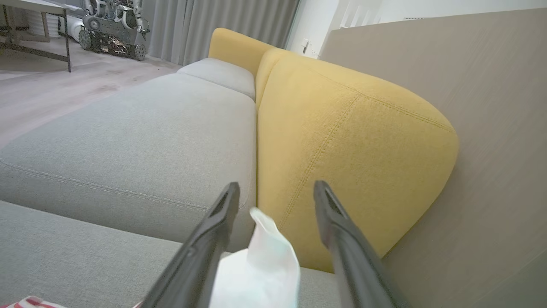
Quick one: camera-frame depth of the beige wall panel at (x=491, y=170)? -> 35.9 cm
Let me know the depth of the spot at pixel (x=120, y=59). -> 236.5 cm
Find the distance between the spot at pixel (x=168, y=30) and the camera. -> 290.3 cm
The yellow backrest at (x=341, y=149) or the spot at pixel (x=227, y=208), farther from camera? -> the yellow backrest at (x=341, y=149)
